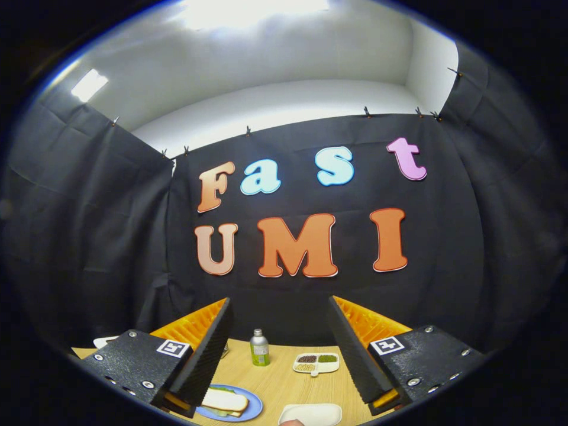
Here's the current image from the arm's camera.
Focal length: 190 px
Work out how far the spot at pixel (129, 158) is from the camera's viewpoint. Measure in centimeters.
102.3 centimeters
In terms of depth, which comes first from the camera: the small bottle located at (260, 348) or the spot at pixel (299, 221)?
The small bottle located at (260, 348)
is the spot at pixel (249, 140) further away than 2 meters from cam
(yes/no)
No
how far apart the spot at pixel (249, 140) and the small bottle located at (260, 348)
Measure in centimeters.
134.1 centimeters
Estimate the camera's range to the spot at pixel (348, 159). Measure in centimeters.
95.8 centimeters
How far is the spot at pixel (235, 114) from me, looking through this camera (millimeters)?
1905 millimeters
